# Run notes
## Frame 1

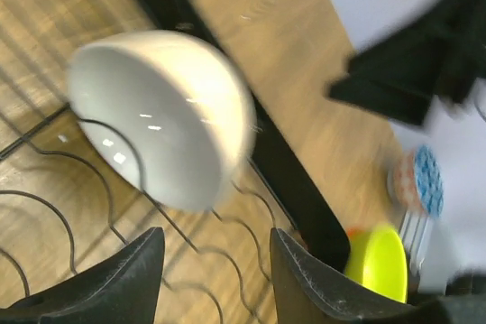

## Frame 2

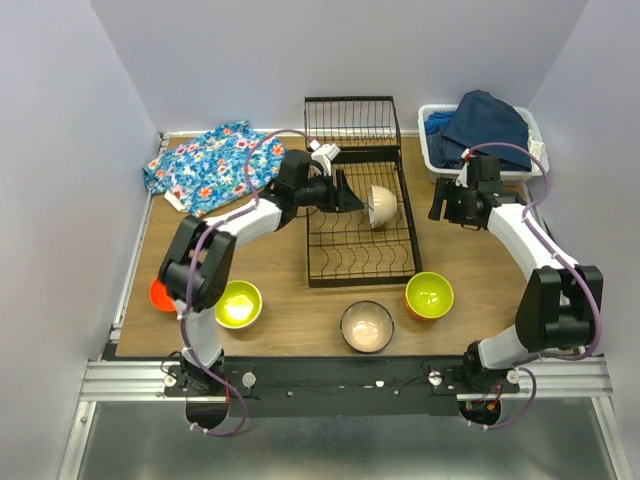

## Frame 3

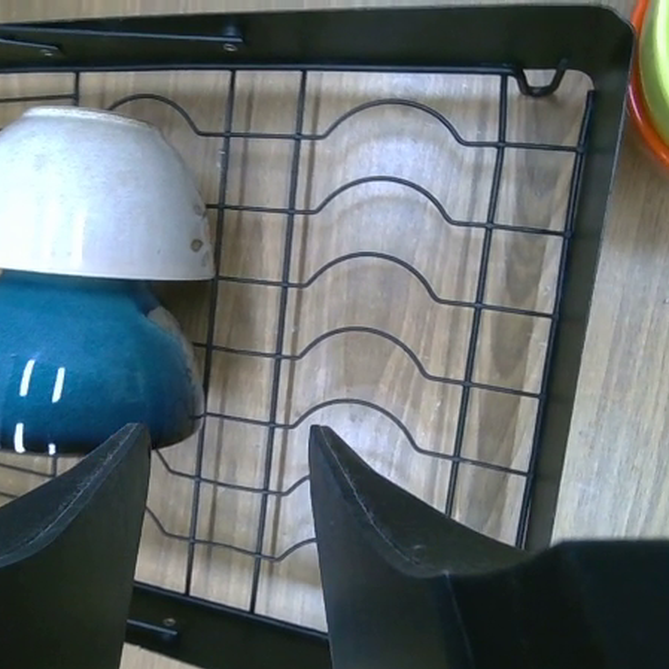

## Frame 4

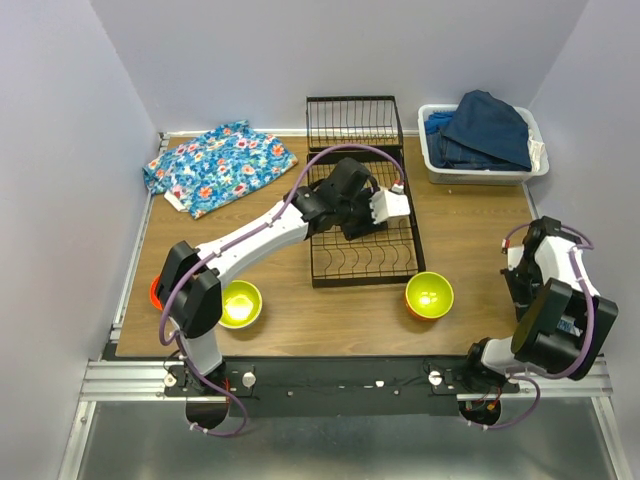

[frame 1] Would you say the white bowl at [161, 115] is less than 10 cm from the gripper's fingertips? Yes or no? Yes
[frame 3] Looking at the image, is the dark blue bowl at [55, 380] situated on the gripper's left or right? Left
